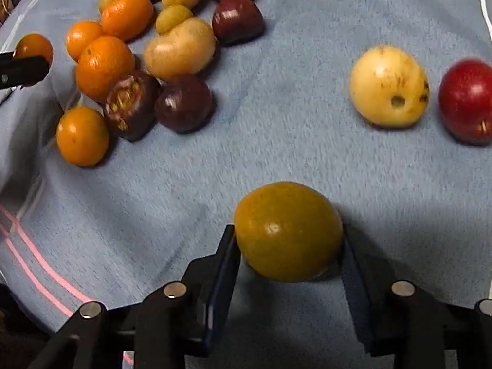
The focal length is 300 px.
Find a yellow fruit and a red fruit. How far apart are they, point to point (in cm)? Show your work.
Yellow fruit: at (287, 227), depth ≈ 9.5 cm
Red fruit: at (477, 99), depth ≈ 11.0 cm
Gap in the image plane ≈ 9.4 cm
Depth gap = 11.0 − 9.5 = 1.5 cm
Total distance = √(gap in the image plane² + depth gap²) = √(9.4² + 1.5²) = 9.5 cm
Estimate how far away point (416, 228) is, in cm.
12.3
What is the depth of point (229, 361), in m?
0.113
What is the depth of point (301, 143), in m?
0.146
